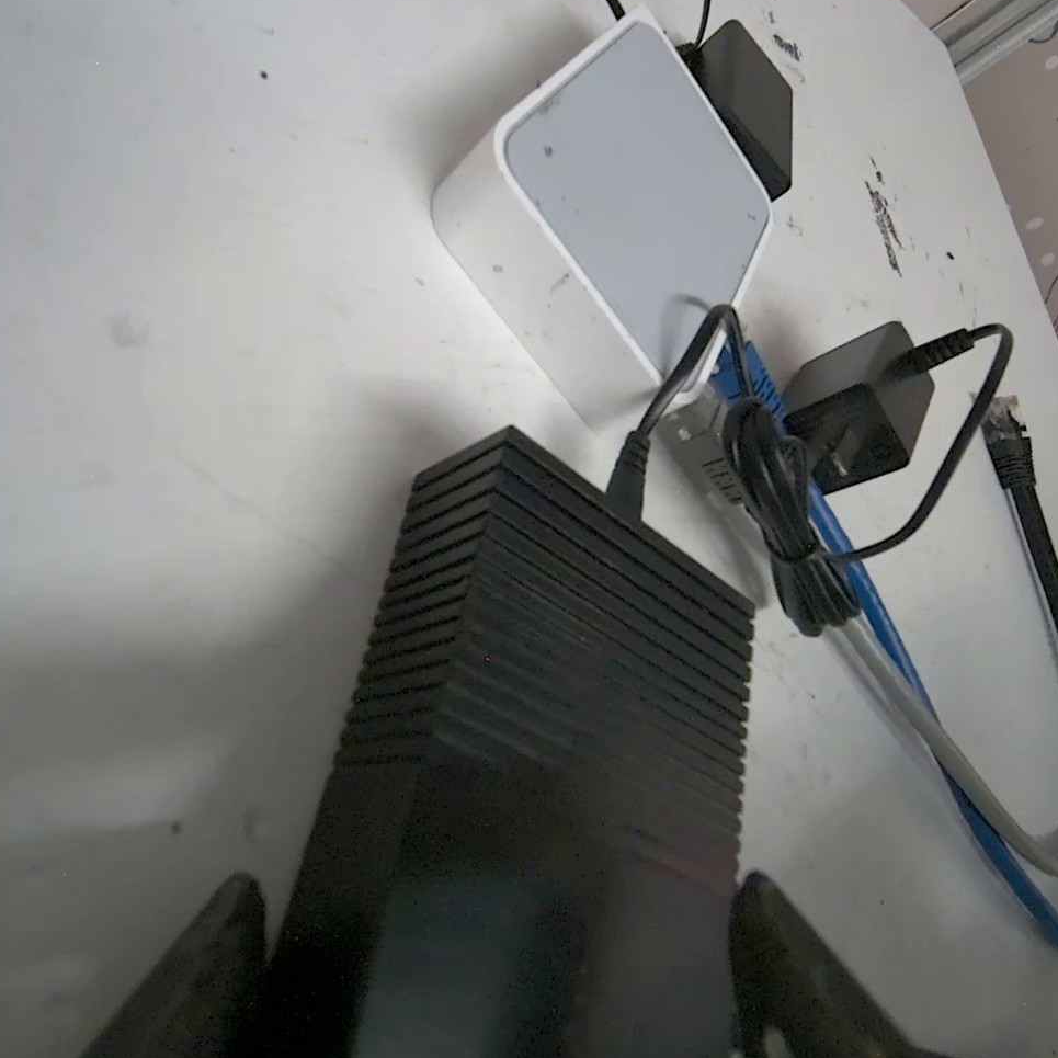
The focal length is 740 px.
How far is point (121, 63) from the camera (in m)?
0.121
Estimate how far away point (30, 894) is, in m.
0.084
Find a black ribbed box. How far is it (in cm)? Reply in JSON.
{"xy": [496, 982], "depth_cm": 8.8}
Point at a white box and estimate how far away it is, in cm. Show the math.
Pixel: (605, 211)
Opposite edges: (523, 101), (700, 322)
Size in the image = √((700 - 523)² + (322 - 101)²) = 283 px
Physical size ≈ 6.0 cm
Depth = focal length × physical size / size in the image = 740 × 6.0 / 283 = 15.7 cm
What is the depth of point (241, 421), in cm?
11.6
